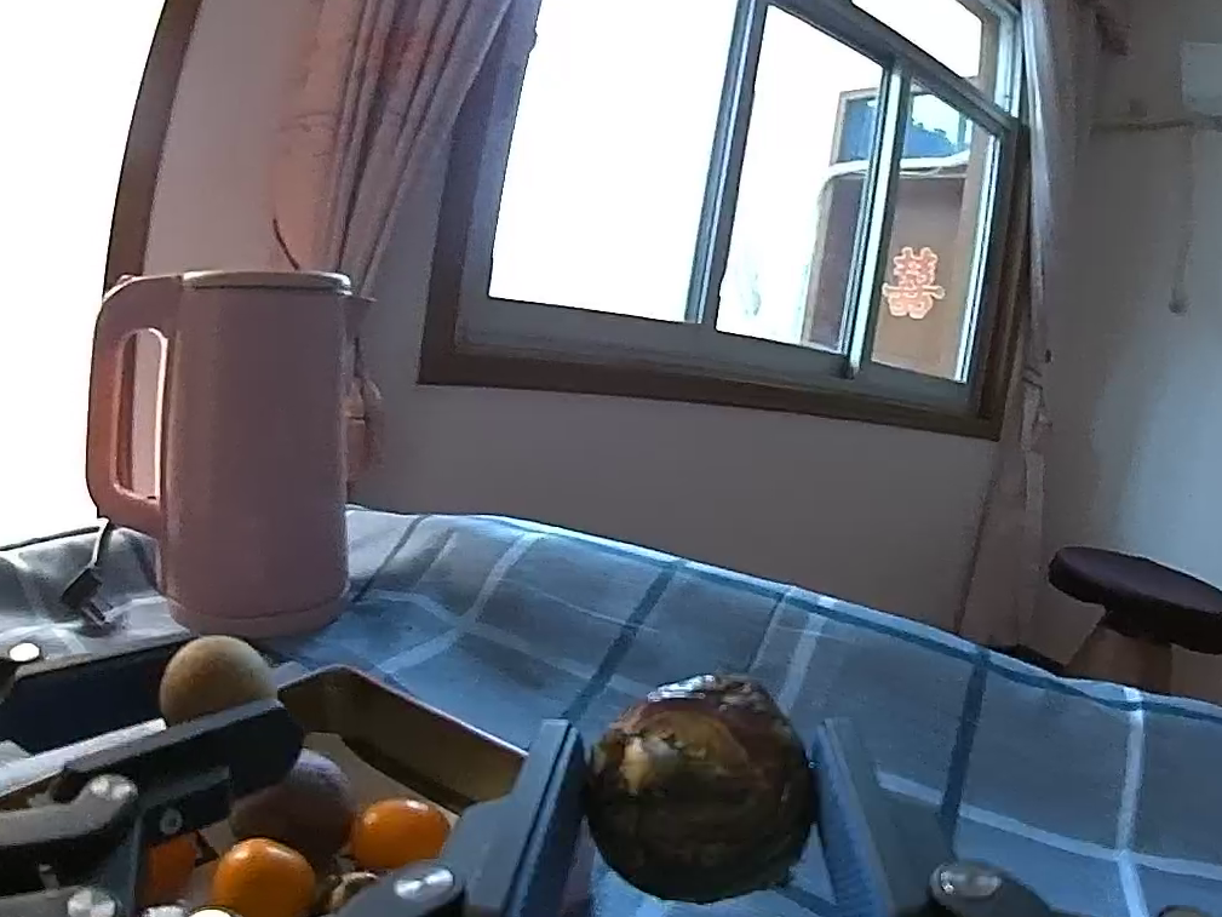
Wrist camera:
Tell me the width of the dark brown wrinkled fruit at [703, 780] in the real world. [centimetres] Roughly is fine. I'd put it at 4cm.
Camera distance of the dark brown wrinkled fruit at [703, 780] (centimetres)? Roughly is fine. Estimated at 11cm.
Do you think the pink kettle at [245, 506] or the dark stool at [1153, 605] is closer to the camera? The pink kettle is the nearer one.
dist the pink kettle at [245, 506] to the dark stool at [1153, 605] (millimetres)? Around 2011mm.
